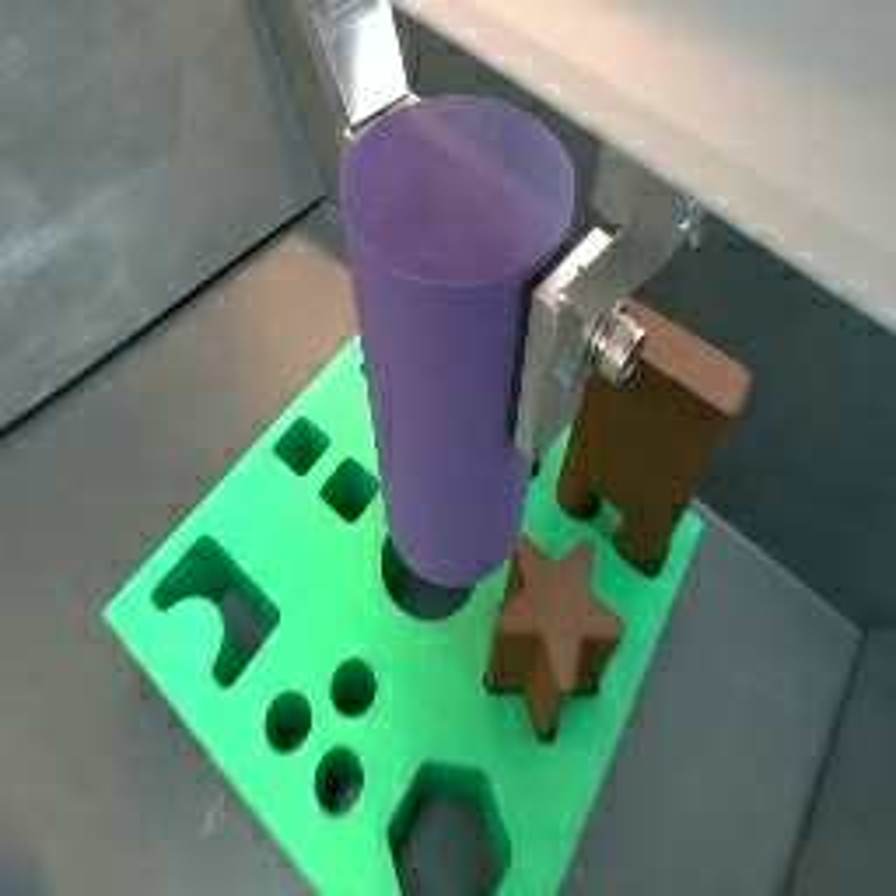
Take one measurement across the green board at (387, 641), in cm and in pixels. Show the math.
Real size ≈ 23.6 cm
Edges: (176, 534), (610, 755)
Size in pixels = √((610 - 176)² + (755 - 534)²) = 487 px
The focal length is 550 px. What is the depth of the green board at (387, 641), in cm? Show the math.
Depth = focal length × real size / size in pixels = 550 × 23.6 / 487 = 26.7 cm
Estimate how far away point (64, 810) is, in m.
0.28
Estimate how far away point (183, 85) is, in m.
0.46
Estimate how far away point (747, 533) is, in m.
0.36
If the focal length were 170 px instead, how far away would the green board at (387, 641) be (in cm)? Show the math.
Depth = focal length × real size / size in pixels = 170 × 23.6 / 487 = 8.2 cm
